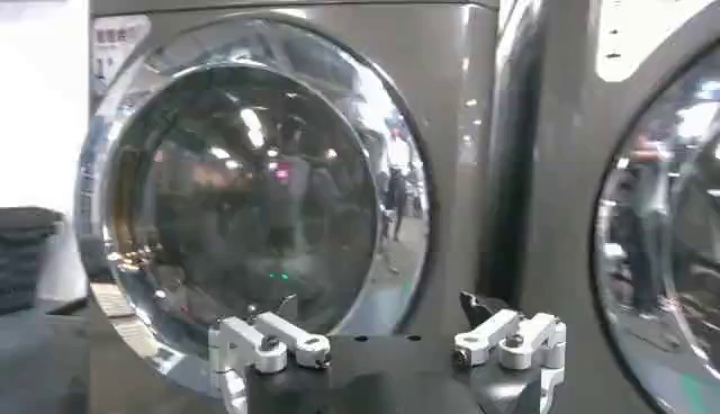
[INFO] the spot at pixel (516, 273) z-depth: 19.3 inches.
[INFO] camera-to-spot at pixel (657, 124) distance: 16.7 inches.
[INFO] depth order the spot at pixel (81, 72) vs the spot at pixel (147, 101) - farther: The spot at pixel (81, 72).
